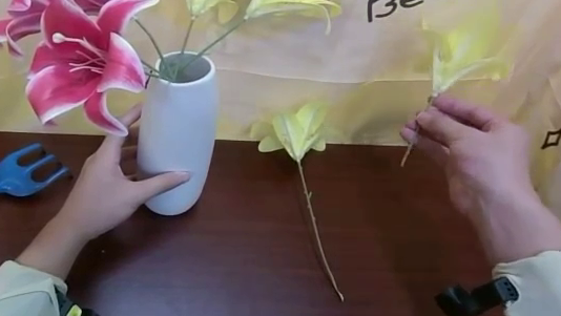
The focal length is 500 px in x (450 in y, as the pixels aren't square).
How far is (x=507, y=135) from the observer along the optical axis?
0.514m

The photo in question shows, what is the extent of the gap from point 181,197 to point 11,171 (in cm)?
22.2

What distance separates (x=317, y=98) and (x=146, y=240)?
30.8cm

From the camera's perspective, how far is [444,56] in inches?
22.37

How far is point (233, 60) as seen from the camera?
2.055ft

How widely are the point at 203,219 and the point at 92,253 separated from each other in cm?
14.9

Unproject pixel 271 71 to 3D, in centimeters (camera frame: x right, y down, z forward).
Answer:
(-1.2, -12.3, 64.8)

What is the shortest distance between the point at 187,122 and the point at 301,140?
0.228m

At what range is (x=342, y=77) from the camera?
0.676 meters

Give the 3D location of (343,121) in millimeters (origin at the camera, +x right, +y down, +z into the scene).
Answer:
(85, -57, 742)

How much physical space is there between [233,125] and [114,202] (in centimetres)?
27.4

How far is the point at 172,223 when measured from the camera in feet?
2.018

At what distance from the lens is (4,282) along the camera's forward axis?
397mm

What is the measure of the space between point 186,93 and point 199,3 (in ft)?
0.334

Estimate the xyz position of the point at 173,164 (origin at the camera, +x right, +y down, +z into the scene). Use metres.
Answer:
(-0.112, 0.008, 0.521)

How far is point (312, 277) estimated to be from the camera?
0.603 m

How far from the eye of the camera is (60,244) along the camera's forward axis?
427 millimetres

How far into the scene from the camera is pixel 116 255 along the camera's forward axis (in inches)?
21.83
